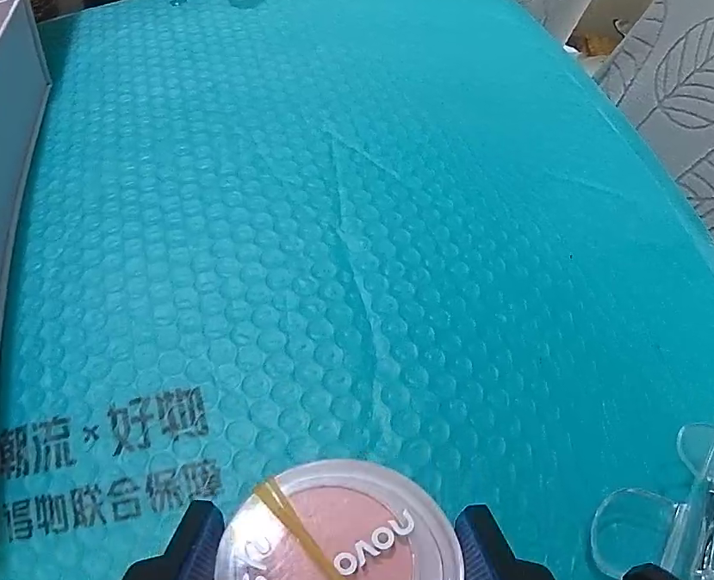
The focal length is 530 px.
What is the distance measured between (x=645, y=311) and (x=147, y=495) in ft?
0.594

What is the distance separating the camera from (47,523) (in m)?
0.115

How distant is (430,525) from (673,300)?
14.3 centimetres

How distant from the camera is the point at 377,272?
175 mm

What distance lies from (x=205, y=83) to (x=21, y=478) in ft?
0.605

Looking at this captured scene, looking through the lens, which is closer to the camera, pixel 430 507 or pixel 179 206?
pixel 430 507

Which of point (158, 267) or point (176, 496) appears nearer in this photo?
point (176, 496)

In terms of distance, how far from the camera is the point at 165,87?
223mm

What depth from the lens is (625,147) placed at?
23.3 cm

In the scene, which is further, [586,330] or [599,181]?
[599,181]

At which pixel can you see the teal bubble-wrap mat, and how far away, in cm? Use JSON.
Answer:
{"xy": [337, 225], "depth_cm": 18.5}

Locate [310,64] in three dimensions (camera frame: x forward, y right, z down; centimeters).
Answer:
(24.0, -2.1, -11.1)

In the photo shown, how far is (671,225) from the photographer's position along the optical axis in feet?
0.684

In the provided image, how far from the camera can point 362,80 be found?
0.236 m

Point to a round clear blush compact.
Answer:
[344,566]

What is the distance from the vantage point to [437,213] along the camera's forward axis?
19.3 centimetres

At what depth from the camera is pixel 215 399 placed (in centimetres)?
14.3

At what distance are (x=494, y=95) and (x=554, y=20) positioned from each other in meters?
0.348

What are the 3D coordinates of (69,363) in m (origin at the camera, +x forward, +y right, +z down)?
(0.144, -0.088, 0.020)
